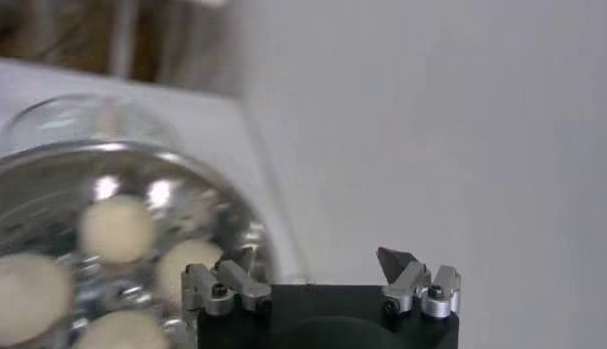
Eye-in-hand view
The estimated depth of pixel x=239, y=142 from the camera is 30.5 in.
A string stretched from pixel x=91, y=242 to pixel x=469, y=261 would measure 16.4 in.
Pixel x=568, y=162 and pixel x=467, y=164 sit about 3.7 in from each other.
The range from the camera to pixel x=91, y=242 is 13.4 in.
Pixel x=276, y=44 and pixel x=239, y=142 sit about 9.2 in from each other.
The range from the camera to pixel x=469, y=261 is 15.0 in.
